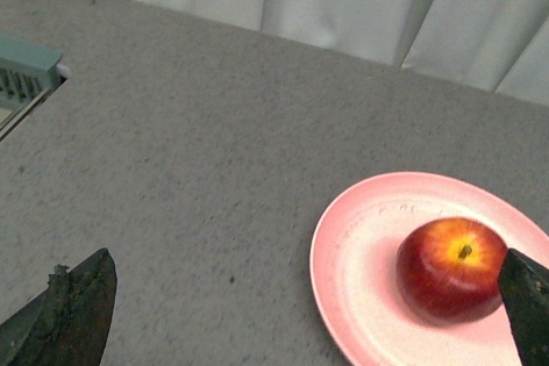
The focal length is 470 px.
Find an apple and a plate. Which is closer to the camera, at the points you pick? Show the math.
Apple: pixel (450, 266), depth ≈ 32.1 cm
Plate: pixel (365, 289), depth ≈ 37.7 cm
Comparison: 32.1 < 37.7
Closer: apple
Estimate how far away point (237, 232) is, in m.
0.41
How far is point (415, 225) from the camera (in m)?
0.43
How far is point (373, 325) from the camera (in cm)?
35.7
